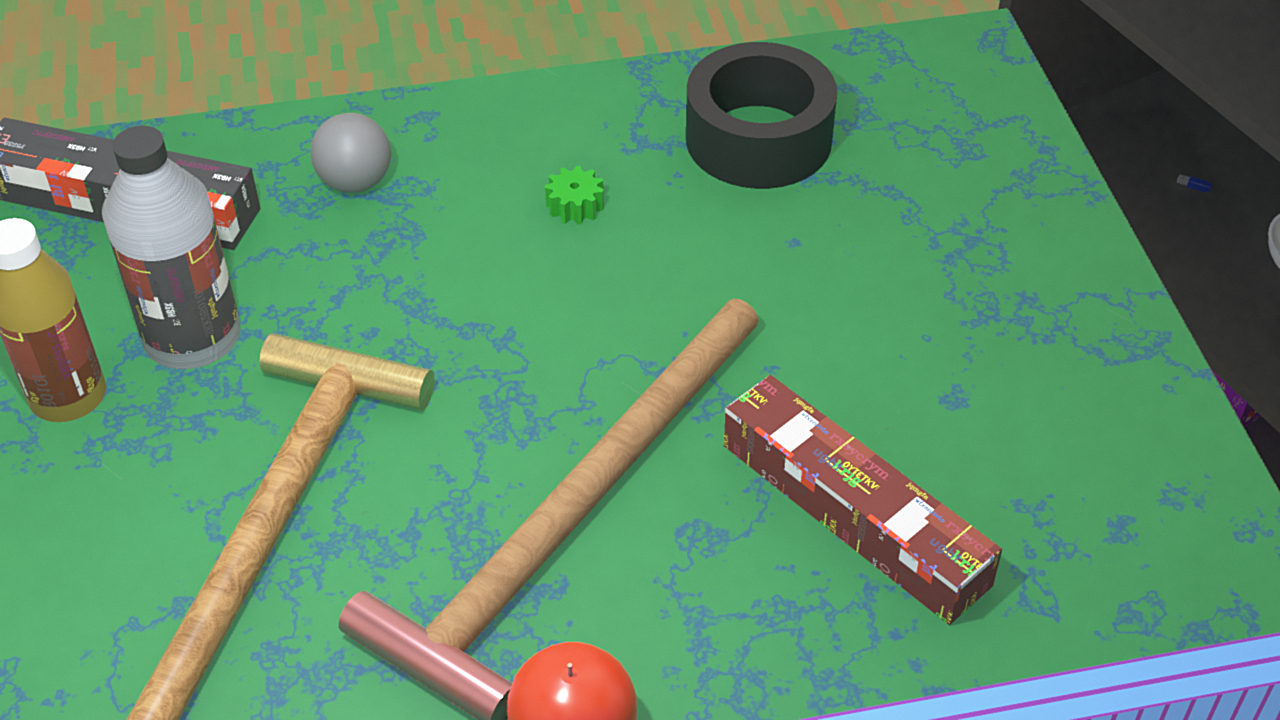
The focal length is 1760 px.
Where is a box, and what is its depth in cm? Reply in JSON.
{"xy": [862, 499], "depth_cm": 103.2}
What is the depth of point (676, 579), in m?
1.042
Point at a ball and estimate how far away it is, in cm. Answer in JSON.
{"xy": [350, 153], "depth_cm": 122.6}
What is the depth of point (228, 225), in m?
1.210
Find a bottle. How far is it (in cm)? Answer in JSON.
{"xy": [169, 255], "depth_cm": 108.0}
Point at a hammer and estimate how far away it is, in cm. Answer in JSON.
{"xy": [274, 501], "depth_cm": 105.1}
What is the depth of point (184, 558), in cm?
105.3
